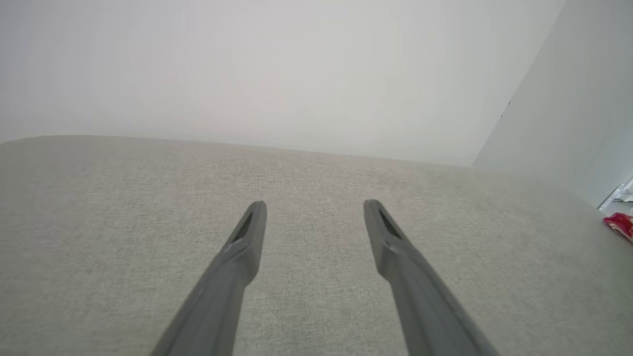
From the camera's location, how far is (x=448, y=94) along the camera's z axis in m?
0.606

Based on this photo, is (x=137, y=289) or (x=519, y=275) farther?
(x=519, y=275)

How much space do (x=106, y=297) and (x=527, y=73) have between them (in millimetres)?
901

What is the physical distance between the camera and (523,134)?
72.8 centimetres

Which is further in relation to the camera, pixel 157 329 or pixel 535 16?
pixel 535 16

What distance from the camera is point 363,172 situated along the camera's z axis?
381 millimetres

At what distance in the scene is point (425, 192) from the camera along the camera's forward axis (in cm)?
35.6

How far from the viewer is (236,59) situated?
0.464 metres

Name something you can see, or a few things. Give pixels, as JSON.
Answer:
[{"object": "garment", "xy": [622, 225]}]

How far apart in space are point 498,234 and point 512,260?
0.042 m

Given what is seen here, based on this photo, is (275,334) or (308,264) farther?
(308,264)

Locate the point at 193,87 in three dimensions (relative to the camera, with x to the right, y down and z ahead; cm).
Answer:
(-23.9, -17.7, 47.5)

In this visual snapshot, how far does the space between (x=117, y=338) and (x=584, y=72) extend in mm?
1077

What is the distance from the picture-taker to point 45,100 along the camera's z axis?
16.85 inches

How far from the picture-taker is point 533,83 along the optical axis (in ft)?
2.100

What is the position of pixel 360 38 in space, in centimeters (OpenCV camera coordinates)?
(8.9, -28.1, 48.8)

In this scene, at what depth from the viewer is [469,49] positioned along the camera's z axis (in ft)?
1.808

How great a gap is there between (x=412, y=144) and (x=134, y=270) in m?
0.647
